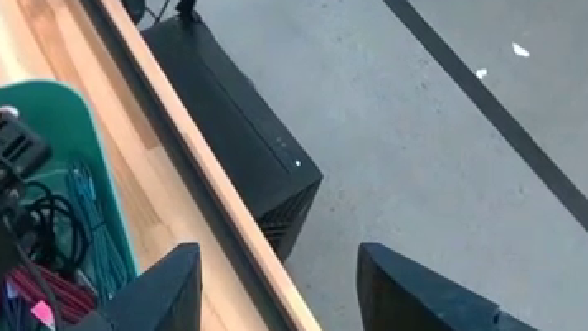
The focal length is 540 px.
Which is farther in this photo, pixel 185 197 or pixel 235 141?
pixel 235 141

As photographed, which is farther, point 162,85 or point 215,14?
point 215,14

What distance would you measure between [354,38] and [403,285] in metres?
1.697

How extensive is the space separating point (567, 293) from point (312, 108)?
0.822 meters

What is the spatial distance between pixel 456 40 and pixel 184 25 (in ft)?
3.390

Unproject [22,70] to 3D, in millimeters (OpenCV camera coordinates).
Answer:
(-306, -107, 574)

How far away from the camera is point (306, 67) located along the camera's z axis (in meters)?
1.655

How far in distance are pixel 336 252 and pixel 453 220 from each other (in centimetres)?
33.5

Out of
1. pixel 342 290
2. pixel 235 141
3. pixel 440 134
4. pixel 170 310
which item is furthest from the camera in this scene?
pixel 440 134

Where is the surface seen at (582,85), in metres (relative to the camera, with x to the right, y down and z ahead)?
(0.883, -0.247, 1.754)

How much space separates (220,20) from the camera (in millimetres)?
1698

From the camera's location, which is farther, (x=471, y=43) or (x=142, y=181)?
(x=471, y=43)

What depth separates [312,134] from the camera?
5.087ft

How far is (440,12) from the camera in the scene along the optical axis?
1.819 m

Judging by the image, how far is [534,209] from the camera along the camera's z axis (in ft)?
5.034

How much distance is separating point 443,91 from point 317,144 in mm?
437

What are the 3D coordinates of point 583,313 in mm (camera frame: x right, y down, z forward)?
(720, 371, 1419)

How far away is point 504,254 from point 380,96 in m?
0.553

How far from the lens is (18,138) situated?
1.282 ft

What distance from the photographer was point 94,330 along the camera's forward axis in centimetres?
6.5

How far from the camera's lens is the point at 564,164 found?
1.615 meters

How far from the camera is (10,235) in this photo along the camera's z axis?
301 mm

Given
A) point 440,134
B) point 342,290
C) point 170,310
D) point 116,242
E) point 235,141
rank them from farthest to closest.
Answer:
point 440,134 > point 342,290 > point 235,141 > point 116,242 > point 170,310
